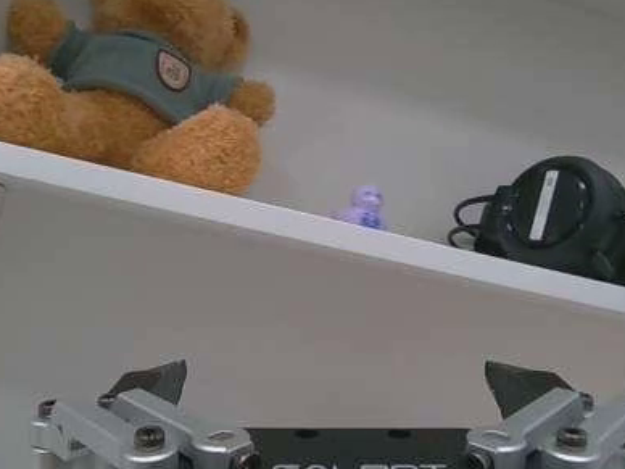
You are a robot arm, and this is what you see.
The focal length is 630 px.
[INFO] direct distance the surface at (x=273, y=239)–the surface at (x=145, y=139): 5.5 in.
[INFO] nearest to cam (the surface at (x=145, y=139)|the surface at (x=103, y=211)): The surface at (x=145, y=139).
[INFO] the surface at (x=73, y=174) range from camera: 14.9 in.
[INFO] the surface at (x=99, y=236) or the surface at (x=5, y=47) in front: The surface at (x=5, y=47).
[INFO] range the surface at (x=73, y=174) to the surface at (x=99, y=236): 9.5 in.
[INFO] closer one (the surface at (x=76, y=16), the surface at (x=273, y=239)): The surface at (x=273, y=239).
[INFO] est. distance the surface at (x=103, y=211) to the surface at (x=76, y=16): 7.6 in.
